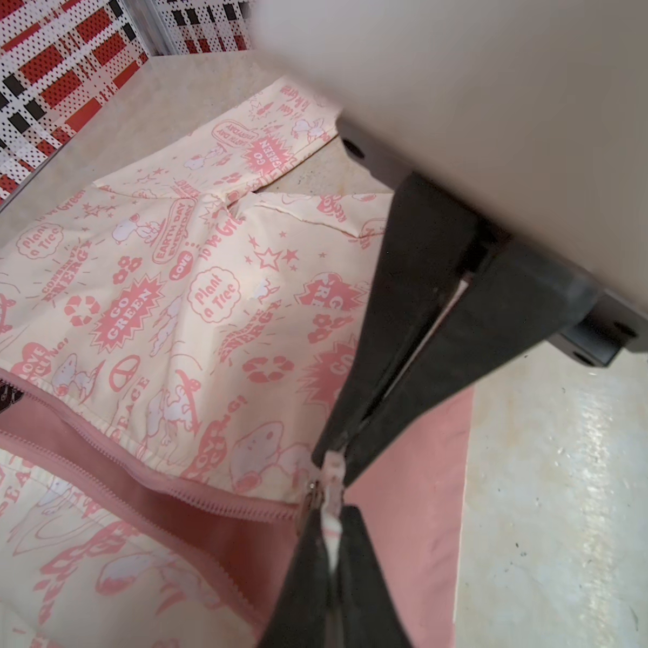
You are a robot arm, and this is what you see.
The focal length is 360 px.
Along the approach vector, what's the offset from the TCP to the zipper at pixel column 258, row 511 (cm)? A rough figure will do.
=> Approximately 9 centimeters.
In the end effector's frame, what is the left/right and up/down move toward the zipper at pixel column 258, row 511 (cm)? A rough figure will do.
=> To center the zipper at pixel column 258, row 511 on the tool axis, the gripper moves 4 centimeters to the left and 11 centimeters down.
